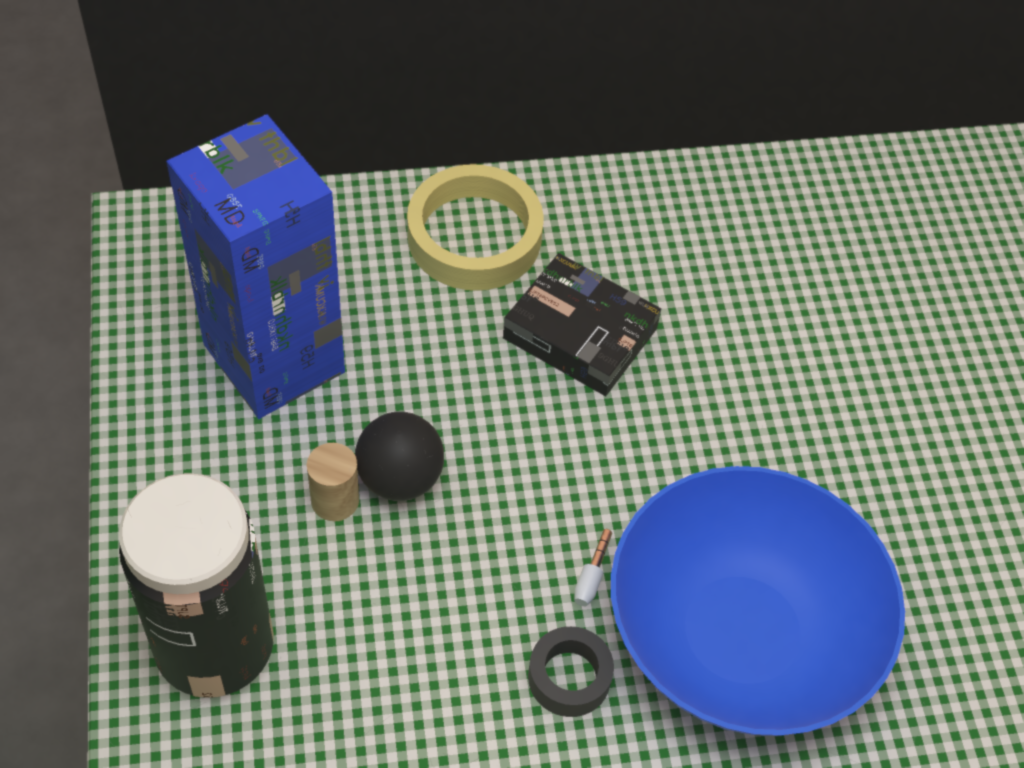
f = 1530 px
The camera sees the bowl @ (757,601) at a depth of 95.2cm.
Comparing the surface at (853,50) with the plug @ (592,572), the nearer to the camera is the plug @ (592,572).
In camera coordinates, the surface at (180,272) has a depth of 107.6cm.
